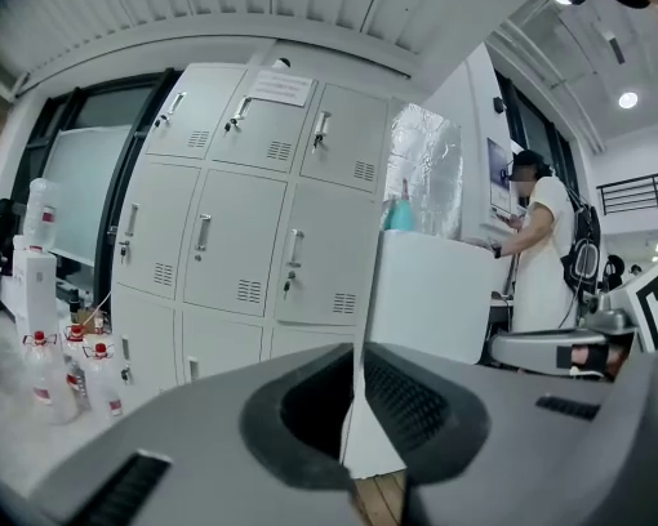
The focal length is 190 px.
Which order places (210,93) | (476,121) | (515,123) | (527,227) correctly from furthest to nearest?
(515,123) → (476,121) → (527,227) → (210,93)

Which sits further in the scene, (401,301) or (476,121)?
(476,121)

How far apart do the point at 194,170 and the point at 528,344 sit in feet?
2.734

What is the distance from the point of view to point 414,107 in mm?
729

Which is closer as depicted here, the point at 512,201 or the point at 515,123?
the point at 512,201

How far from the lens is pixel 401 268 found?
593 millimetres

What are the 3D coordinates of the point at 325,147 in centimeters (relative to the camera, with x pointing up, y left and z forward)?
(39.2, 2.0, 60.5)

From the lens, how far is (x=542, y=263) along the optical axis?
0.582 m

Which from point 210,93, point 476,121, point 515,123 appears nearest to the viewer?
point 210,93

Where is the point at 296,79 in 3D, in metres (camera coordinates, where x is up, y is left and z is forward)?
(0.698, 0.154, 0.577)

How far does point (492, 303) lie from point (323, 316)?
2.692 ft

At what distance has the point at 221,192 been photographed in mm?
564

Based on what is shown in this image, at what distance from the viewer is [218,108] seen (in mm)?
547

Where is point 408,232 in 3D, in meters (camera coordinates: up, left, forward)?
(0.098, -0.256, 0.593)

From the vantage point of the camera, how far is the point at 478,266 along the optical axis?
639 mm

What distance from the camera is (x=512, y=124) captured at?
1.762 meters

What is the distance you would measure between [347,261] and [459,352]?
58.7cm

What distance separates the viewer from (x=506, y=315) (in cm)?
76.2

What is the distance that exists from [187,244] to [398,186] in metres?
0.777

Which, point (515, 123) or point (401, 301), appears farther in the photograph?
point (515, 123)

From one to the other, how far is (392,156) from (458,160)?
39.4 centimetres

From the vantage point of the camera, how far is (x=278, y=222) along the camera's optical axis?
1.934 feet

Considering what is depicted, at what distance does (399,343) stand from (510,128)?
355.2 cm
